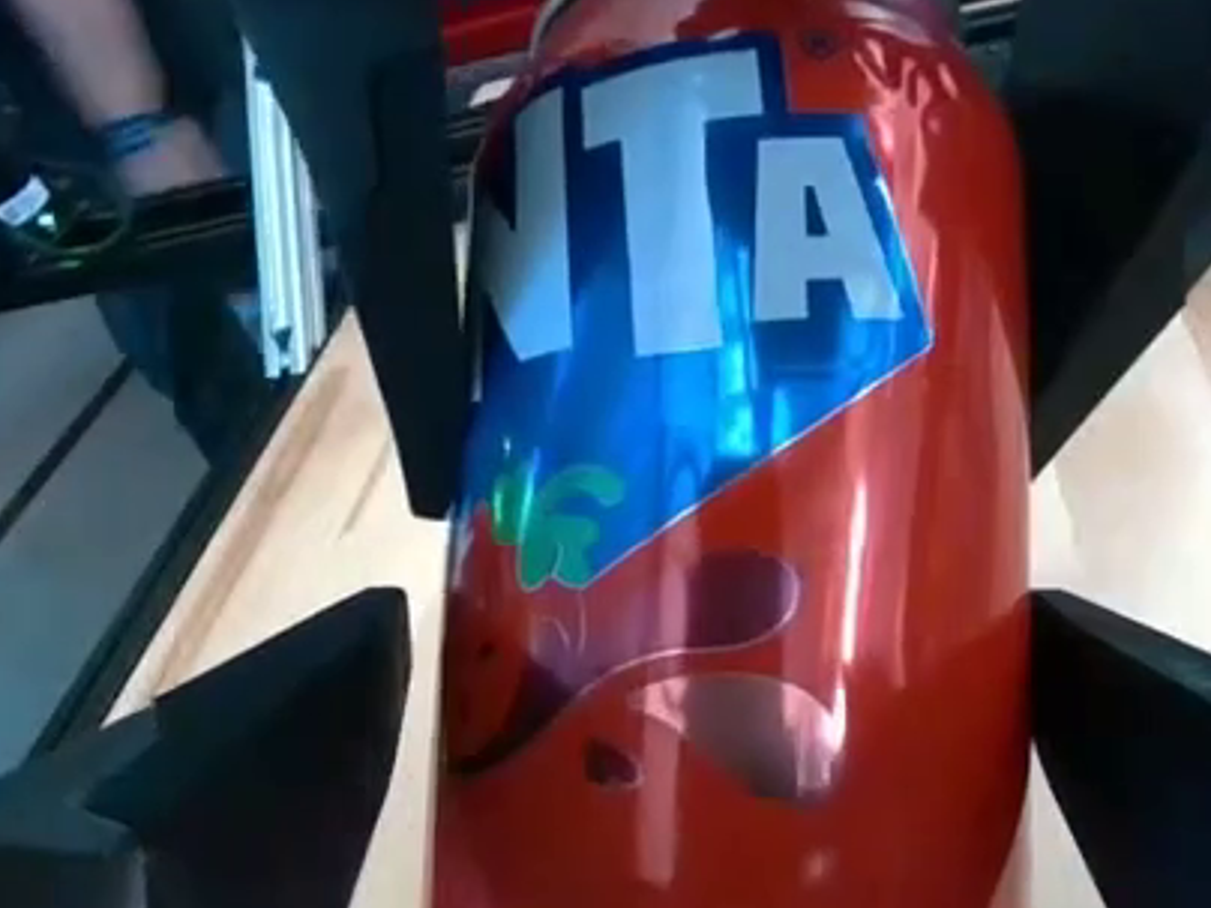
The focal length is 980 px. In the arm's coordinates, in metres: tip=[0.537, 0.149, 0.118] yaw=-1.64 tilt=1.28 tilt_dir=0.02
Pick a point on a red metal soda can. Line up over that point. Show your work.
Red metal soda can: pixel (735, 750)
Going straight down, the gripper lands at: (716, 634)
Gap right in the picture ≈ 0.003 m
Gap up in the picture ≈ -0.025 m
Picture right, in the arm's axes = (cos(yaw), sin(yaw)) = (cos(-1.64), sin(-1.64)) = (-0.069, -0.998)
Picture up, in the arm's axes = (-sin(yaw), cos(yaw)) = (0.998, -0.069)
Move = gap right × picture right + gap up × picture up = 0.003 × (-0.069, -0.998) + (-0.025) × (0.998, -0.069) = (-0.025, -0.001) m
New position = tip + move = (0.537, 0.149) + (-0.025, -0.001) = (0.512, 0.148) m
Distance to move = √((-0.025)² + (-0.001)²) = 0.025 m
Lined up before the move (within 0.02 m)? 0.025 ≥ 0.02, so no
